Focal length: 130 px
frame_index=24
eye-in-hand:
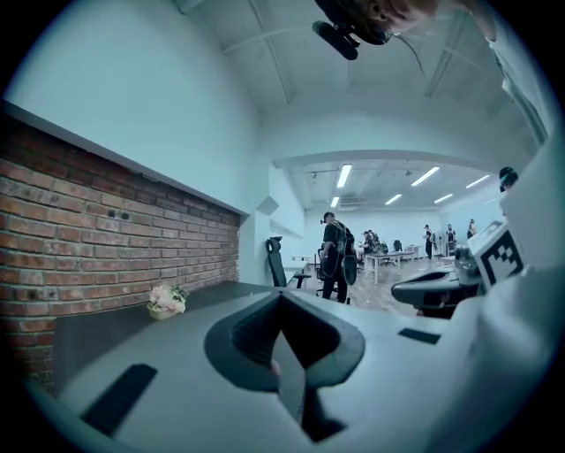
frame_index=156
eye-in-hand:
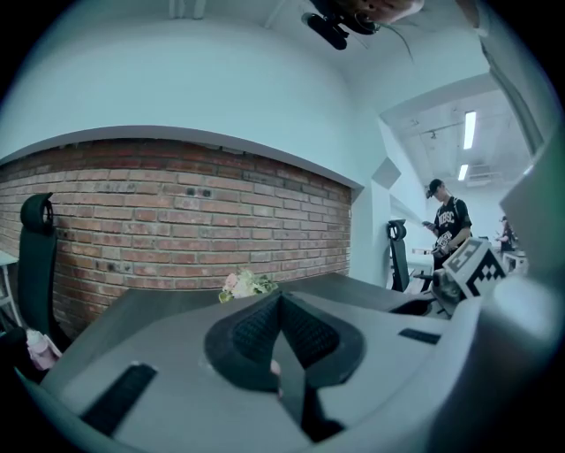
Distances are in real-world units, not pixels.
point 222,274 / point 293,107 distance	3 ft
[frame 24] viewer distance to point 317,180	13 ft
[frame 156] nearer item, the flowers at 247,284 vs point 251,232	the flowers at 247,284
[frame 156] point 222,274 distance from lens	2 ft
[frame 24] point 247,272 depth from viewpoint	4 ft
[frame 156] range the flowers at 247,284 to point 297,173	2 ft
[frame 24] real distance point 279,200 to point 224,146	3 ft
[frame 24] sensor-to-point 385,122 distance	4 ft
